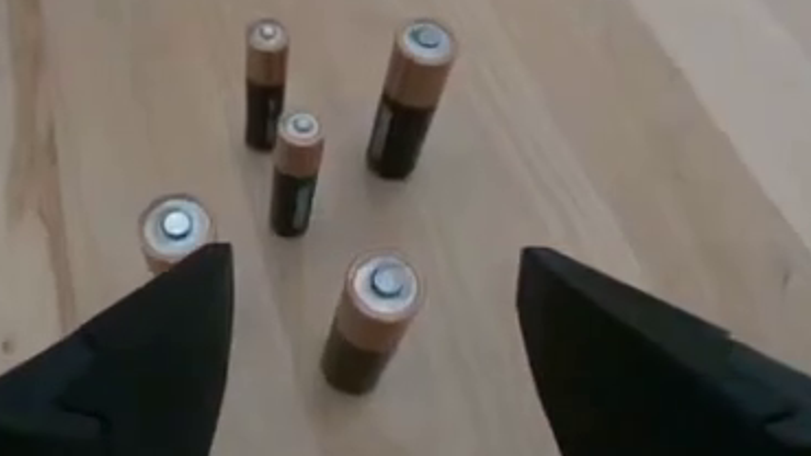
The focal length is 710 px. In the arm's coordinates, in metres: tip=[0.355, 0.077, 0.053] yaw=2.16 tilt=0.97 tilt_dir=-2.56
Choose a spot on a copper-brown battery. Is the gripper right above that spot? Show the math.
Copper-brown battery: pixel (384, 292)
Where the gripper would land: (373, 304)
Gap right in the picture ≈ 0.002 m
Gap up in the picture ≈ 0.002 m
Picture right, in the arm's axes = (cos(yaw), sin(yaw)) = (cos(2.16), sin(2.16)) = (-0.556, 0.831)
Picture up, in the arm's axes = (-sin(yaw), cos(yaw)) = (-0.831, -0.556)
Move = gap right · picture right + gap up · picture up = 0.002 · (-0.556, 0.831) + 0.002 · (-0.831, -0.556) = (-0.003, 0.001) m
New position = tip + move = (0.355, 0.077) + (-0.003, 0.001) = (0.352, 0.078) m
Distance to move = √((-0.003)² + 0.001²) = 0.003 m
Lined up (within 0.02 m)? 0.003 < 0.02, so yes
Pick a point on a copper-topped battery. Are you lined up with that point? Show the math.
Copper-topped battery: pixel (174, 220)
Where the gripper would land: (373, 304)
Gap right in the picture ≈ -0.034 m
Gap up in the picture ≈ 0.013 m
Picture right, in the arm's axes = (cos(yaw), sin(yaw)) = (cos(2.16), sin(2.16)) = (-0.556, 0.831)
Picture up, in the arm's axes = (-sin(yaw), cos(yaw)) = (-0.831, -0.556)
Move = gap right · picture right + gap up · picture up = -0.034 · (-0.556, 0.831) + 0.013 · (-0.831, -0.556) = (0.008, -0.035) m
New position = tip + move = (0.355, 0.077) + (0.008, -0.035) = (0.363, 0.042) m
Distance to move = √(0.008² + (-0.035)²) = 0.036 m
Lined up (within 0.02 m)? 0.036 ≥ 0.02, so no
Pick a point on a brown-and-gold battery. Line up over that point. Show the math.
Brown-and-gold battery: pixel (268, 38)
Where the gripper would land: (373, 304)
Gap right in the picture ≈ -0.020 m
Gap up in the picture ≈ 0.064 m
Picture right, in the arm's axes = (cos(yaw), sin(yaw)) = (cos(2.16), sin(2.16)) = (-0.556, 0.831)
Picture up, in the arm's axes = (-sin(yaw), cos(yaw)) = (-0.831, -0.556)
Move = gap right · picture right + gap up · picture up = -0.020 · (-0.556, 0.831) + 0.064 · (-0.831, -0.556) = (-0.042, -0.052) m
New position = tip + move = (0.355, 0.077) + (-0.042, -0.052) = (0.313, 0.025) m
Distance to move = √((-0.042)² + (-0.052)²) = 0.067 m
Lined up before the move (within 0.02 m)? 0.067 ≥ 0.02, so no
